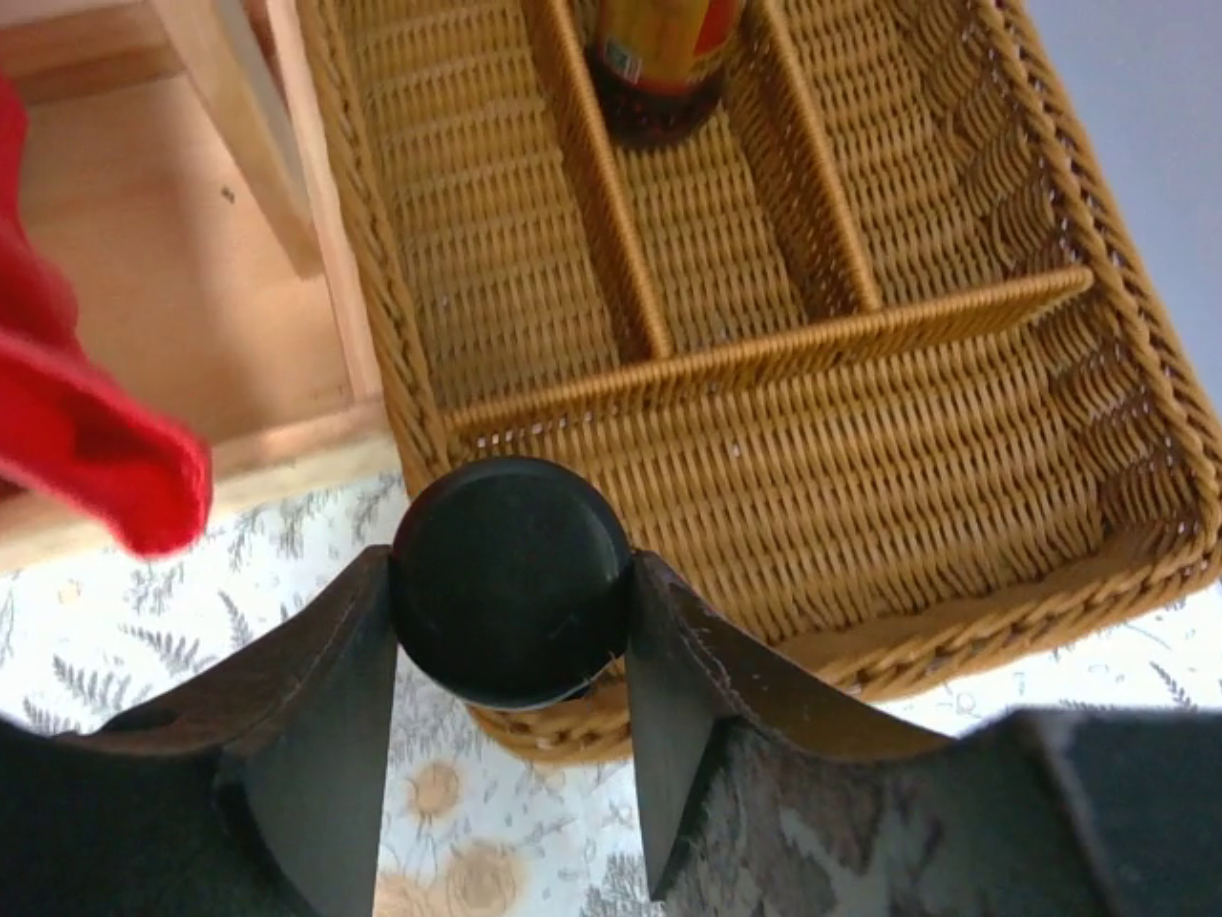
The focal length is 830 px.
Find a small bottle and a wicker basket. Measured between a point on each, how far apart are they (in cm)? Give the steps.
Small bottle: at (659, 42), depth ≈ 32.4 cm
Wicker basket: at (984, 507), depth ≈ 34.8 cm
Gap in the image plane ≈ 23.2 cm
Depth gap = 34.8 - 32.4 = 2.4 cm
Distance = √(gap in the image plane² + depth gap²) = √(23.2² + 2.4²) = 23.3 cm
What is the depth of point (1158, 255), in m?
0.38
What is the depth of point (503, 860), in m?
0.32
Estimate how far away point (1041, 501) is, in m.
0.35
